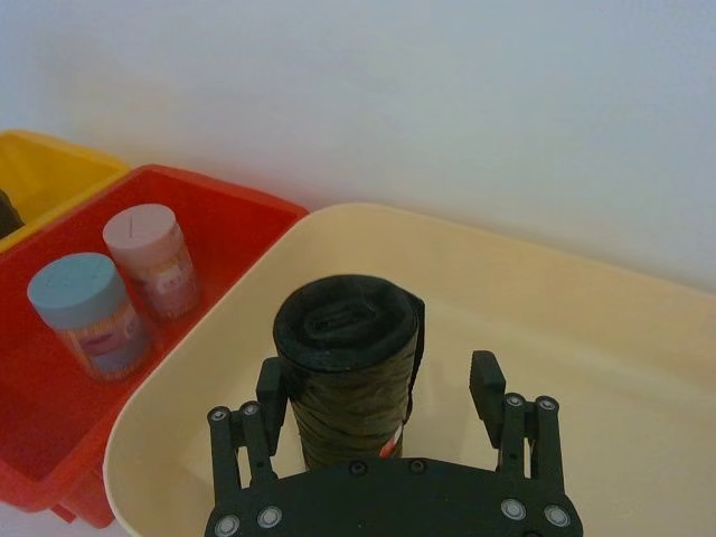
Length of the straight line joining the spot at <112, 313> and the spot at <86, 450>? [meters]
0.093
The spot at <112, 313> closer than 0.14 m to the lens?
no
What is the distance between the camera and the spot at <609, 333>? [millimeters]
297
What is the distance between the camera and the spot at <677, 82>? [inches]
9.1
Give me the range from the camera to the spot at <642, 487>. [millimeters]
248
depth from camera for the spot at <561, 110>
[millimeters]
264
